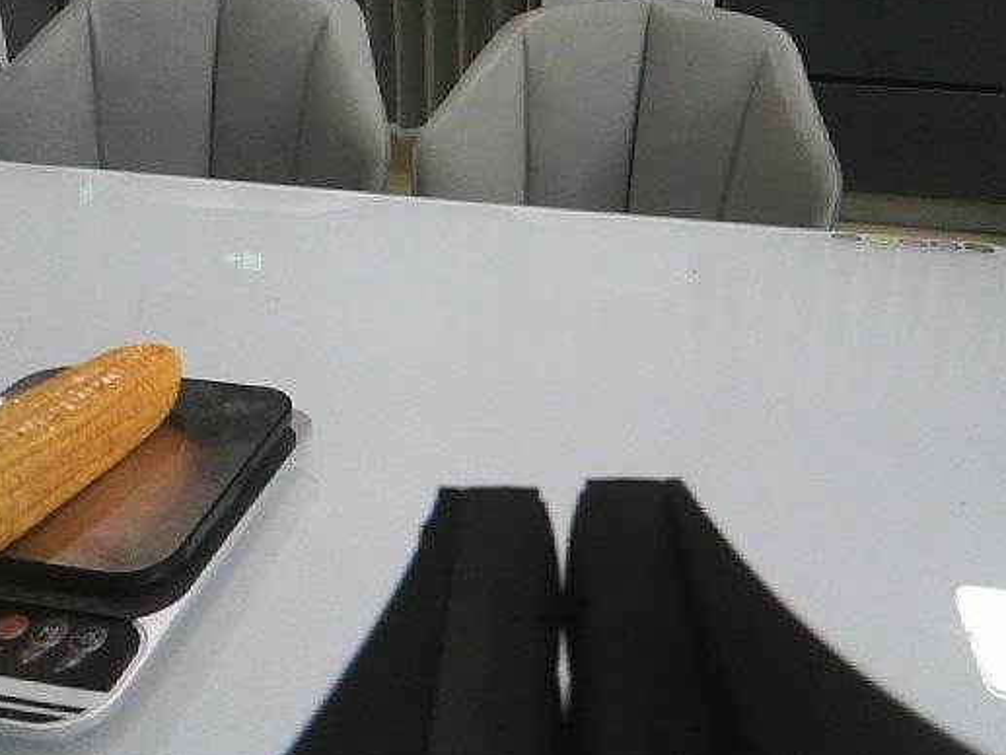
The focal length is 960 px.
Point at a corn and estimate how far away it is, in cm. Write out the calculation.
Pixel: (28, 452)
Edge pixels: (14, 397), (73, 493)
Apparent span = sqrt((73 - 14)^2 + (493 - 397)^2) = 113 px
Actual span: about 4.5 cm
Distance from the camera = focal length * actual span / apparent span = 960 * 4.5 / 113 = 38.2 cm
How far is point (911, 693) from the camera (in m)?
0.358
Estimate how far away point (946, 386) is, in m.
0.590
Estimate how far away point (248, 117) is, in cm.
119.3
